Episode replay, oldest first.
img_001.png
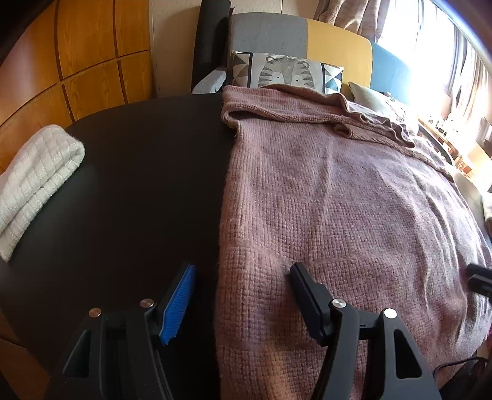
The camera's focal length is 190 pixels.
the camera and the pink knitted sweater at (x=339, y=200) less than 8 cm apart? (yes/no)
no
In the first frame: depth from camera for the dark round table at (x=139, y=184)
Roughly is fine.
19 cm
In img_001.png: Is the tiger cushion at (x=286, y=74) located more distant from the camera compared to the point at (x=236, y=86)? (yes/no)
yes
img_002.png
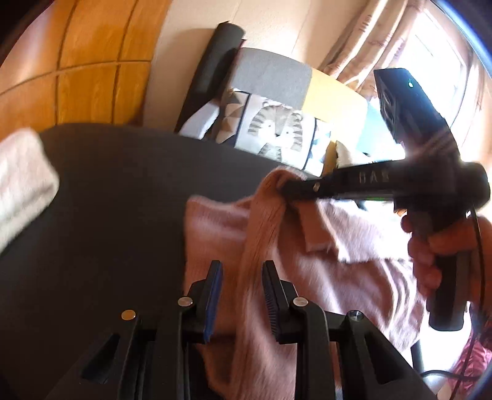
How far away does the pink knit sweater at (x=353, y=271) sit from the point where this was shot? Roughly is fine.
16 cm
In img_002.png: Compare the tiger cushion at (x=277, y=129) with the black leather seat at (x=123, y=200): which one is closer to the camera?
the black leather seat
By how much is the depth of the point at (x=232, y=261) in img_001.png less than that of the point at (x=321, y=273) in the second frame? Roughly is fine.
3 cm
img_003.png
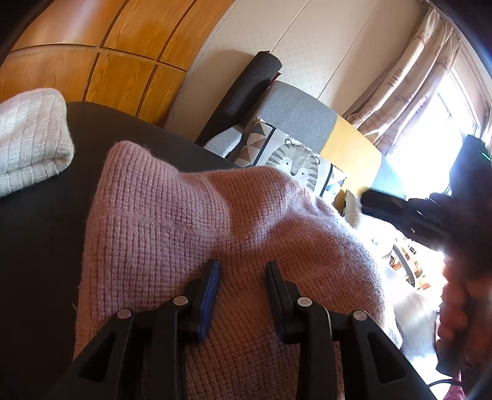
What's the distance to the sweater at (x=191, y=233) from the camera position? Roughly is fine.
11 cm
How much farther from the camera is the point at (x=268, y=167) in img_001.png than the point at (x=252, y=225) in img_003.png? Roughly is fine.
5 cm
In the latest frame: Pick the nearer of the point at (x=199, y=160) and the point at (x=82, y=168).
the point at (x=82, y=168)
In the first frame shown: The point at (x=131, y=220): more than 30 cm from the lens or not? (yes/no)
no
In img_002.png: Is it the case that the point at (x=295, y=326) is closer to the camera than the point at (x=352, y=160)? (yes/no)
yes
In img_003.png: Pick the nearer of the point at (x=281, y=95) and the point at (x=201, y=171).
the point at (x=201, y=171)
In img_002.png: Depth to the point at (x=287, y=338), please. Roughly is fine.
6 cm
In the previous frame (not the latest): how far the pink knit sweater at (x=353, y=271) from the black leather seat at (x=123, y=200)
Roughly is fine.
26 cm
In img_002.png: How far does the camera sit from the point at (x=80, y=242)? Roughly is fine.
13 cm
